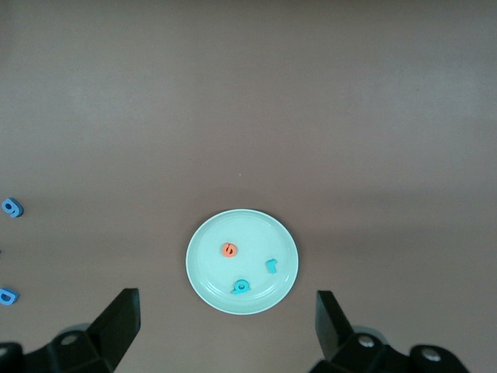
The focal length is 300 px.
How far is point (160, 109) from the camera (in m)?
0.506
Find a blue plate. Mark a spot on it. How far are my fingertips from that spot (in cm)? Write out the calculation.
Where the fingertips would meet: at (230, 297), depth ≈ 16.4 cm
Blue plate: at (249, 281), depth ≈ 55.7 cm
Ahead = object depth - fingertip depth = 55.7 - 16.4 = 39.3 cm
Right of the fingertips ≈ 0.9 cm
Down from the fingertips ≈ 11.4 cm
Total distance = √(ahead² + right² + down²) = √(39.3² + 0.9² + 11.4²) = 40.9 cm
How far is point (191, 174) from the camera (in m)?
0.525
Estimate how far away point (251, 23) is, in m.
0.481
